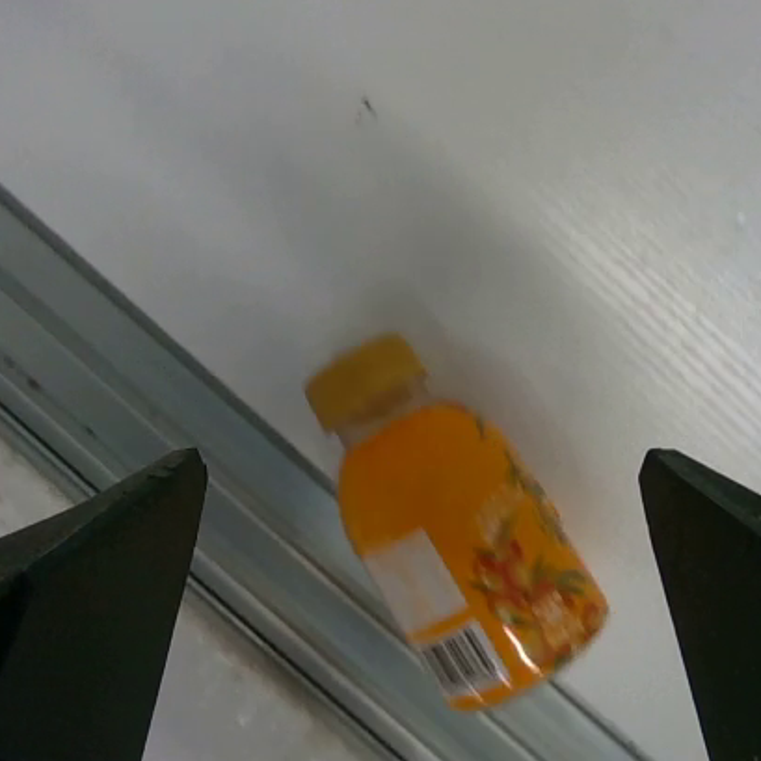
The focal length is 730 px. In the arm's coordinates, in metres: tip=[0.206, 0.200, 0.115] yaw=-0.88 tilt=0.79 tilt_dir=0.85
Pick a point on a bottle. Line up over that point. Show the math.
Bottle: at (484, 583)
Going straight down, the gripper lands at: (461, 411)
Error right in the image ≈ 0.009 m
Error up in the image ≈ -0.042 m
Image right, in the arm's axes = (cos(yaw), sin(yaw)) = (cos(-0.88), sin(-0.88)) = (0.637, -0.771)
Image up, in the arm's axes = (-sin(yaw), cos(yaw)) = (0.771, 0.637)
Move = error right × image right + error up × image up = 0.009 × (0.637, -0.771) + (-0.042) × (0.771, 0.637) = (-0.027, -0.034) m
Target = tip + move = (0.206, 0.200) + (-0.027, -0.034) = (0.179, 0.166) m
Length of the move = √((-0.027)² + (-0.034)²) = 0.043 m
Already lined up (within 0.02 m)? 0.043 ≥ 0.02, so no
